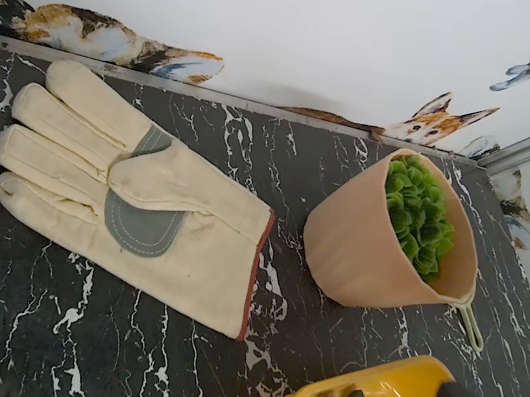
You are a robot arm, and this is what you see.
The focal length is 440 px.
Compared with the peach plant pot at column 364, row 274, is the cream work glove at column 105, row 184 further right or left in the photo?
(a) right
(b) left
b
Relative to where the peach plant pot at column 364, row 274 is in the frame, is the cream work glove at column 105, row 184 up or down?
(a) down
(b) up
b
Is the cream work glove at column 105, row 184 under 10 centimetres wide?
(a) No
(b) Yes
a
